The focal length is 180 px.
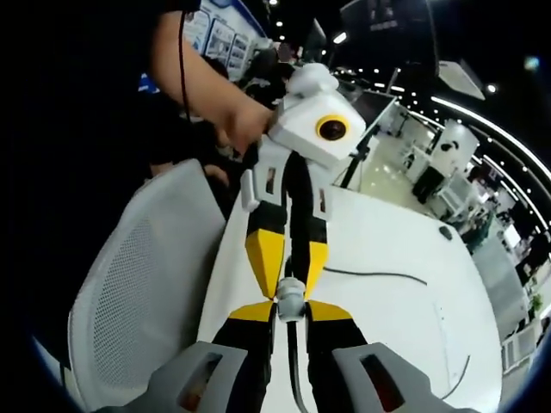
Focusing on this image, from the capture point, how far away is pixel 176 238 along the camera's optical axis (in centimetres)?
26.4

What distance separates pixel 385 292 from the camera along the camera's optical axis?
352 mm

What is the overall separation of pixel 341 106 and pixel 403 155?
4676 mm

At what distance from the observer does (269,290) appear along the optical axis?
121 millimetres

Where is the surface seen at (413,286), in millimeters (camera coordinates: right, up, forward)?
(358, -200, 380)

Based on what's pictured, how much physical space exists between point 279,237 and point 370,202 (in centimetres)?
60.2

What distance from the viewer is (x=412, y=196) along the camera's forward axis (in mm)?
2842

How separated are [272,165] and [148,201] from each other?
201 mm

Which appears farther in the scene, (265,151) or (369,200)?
(369,200)

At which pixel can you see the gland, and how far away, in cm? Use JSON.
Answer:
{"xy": [290, 296], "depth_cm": 11.2}

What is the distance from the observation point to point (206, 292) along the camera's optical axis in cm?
29.0

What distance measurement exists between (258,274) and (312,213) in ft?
0.22

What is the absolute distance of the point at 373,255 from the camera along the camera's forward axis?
17.11 inches

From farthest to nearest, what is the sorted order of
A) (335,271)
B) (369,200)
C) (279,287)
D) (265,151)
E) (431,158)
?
(431,158) → (369,200) → (335,271) → (265,151) → (279,287)

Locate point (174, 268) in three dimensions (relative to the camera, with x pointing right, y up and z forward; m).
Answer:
(-0.180, -0.089, 0.251)

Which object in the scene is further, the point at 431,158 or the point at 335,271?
the point at 431,158

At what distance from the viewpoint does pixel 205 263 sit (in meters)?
0.32

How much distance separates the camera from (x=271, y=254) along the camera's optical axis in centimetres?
12.7
